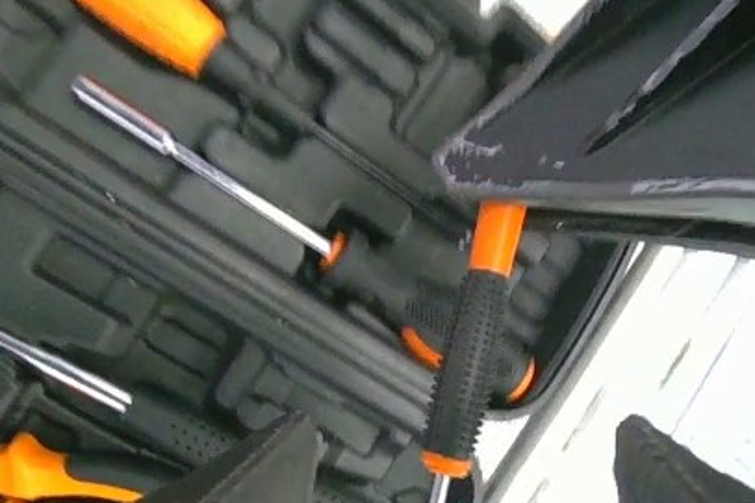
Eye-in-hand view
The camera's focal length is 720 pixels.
Question: Seen through the front of a slide of this image, which side holds the black tool case at (76,240), left or right?
(A) right (B) left
Answer: B

Question: Suppose a grasp at the current spot misses the thin shaft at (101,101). Seen from the camera, which side of the empty grasp is the thin shaft on, left or right?
(A) right (B) left
Answer: B

Question: Imagine arms parked at each side of the frame. Which arm, right or left, would need to stretch more to reach the thin shaft?
(A) left (B) right
Answer: B

Question: For a narrow frame that holds only half the photo, left or right, which half should go in so the part of the black tool case at (76,240) is included?
(A) left (B) right
Answer: A

